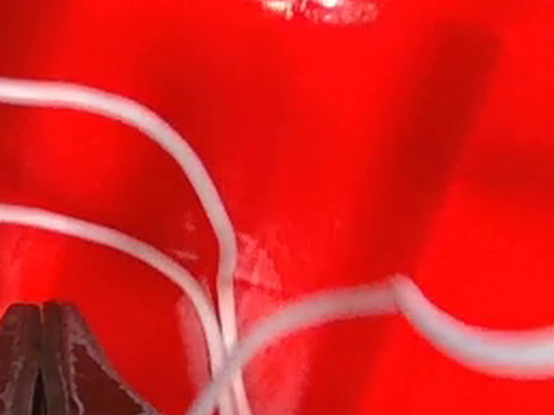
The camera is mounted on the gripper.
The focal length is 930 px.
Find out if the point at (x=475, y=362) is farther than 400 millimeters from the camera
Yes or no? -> no
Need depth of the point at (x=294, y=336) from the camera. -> 172 millimeters
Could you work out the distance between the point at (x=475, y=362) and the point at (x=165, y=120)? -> 65 millimeters
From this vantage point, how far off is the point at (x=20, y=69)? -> 155 millimeters
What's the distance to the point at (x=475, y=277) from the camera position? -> 171 millimeters
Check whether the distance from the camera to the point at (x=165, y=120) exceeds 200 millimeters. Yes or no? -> no
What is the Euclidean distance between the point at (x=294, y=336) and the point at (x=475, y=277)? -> 32 millimeters
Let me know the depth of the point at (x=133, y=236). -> 163 millimeters
